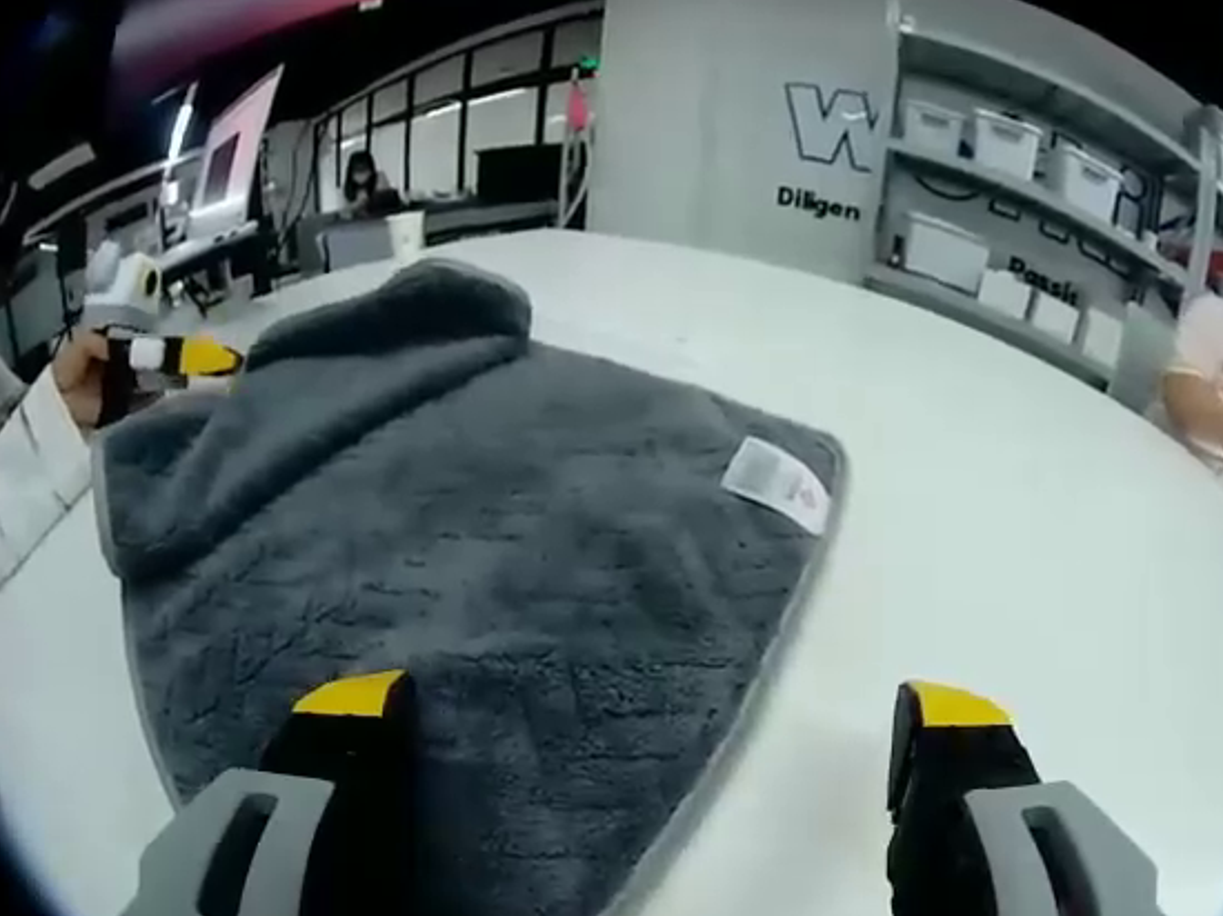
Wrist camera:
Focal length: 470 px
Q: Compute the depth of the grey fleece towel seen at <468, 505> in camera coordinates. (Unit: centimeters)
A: Around 18.7 cm.
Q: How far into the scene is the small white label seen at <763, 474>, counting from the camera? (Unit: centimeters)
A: The depth is 21.3 cm.
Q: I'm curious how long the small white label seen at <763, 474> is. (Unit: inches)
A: About 2.0 in.
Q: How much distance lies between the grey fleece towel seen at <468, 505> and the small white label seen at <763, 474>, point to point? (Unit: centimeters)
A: About 13.2 cm, straight-line.
